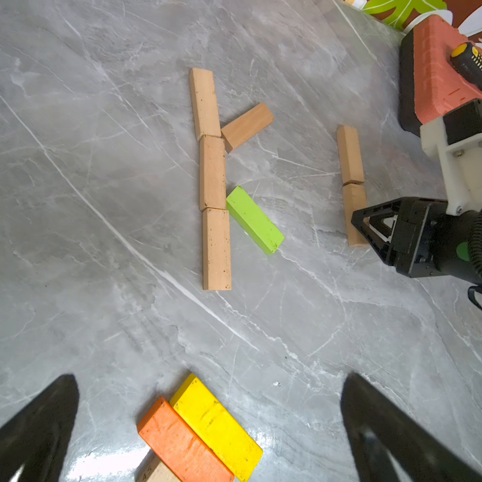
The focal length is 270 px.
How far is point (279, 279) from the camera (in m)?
0.30
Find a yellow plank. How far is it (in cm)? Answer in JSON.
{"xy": [197, 405], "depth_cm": 22.7}
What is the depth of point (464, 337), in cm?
39.2
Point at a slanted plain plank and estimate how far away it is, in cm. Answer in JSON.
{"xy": [242, 129], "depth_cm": 30.6}
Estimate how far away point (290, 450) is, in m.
0.27
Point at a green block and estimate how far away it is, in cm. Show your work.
Position in the image: (247, 213)
Edges: (230, 194), (277, 247)
Span in pixels = √((277 - 230)² + (247 - 194)²) = 71 px
Real span ≈ 7.4 cm
Depth = focal length × real span / span in pixels = 270 × 7.4 / 71 = 28.1 cm
